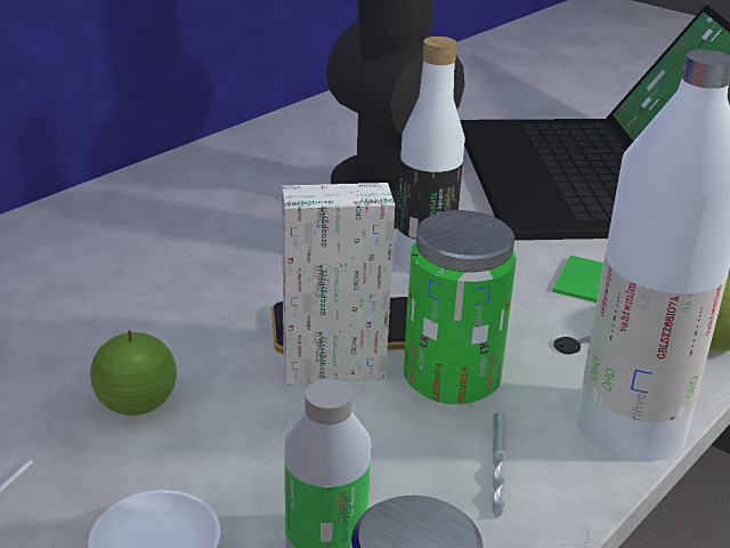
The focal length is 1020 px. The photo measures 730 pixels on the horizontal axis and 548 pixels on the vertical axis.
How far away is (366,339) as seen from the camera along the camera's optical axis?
85.2cm

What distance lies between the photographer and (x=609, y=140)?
51.04 inches

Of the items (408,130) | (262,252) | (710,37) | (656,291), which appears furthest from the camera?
(710,37)

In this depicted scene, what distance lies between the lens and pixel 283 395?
33.60 inches

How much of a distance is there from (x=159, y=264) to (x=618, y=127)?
0.637m

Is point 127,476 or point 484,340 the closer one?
point 127,476

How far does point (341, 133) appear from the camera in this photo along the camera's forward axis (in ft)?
4.333

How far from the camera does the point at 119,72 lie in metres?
1.157

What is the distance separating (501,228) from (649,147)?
0.507ft

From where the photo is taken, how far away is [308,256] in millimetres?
803

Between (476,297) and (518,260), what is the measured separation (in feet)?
0.911

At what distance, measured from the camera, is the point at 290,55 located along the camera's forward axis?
136.0 centimetres

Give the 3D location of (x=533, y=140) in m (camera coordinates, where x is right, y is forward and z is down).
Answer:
(0.211, 1.287, -0.167)

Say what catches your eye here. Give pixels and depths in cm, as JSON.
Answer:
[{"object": "bottle", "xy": [662, 272], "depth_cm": 71.1}, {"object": "jar", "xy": [459, 306], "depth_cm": 79.4}, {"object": "key", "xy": [569, 344], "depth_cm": 92.5}]

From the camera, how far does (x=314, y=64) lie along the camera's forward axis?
1.403 m

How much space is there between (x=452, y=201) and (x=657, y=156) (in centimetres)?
32.3

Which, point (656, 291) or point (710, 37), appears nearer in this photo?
point (656, 291)

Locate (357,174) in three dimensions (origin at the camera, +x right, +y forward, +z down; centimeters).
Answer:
(-0.8, 112.7, -11.0)
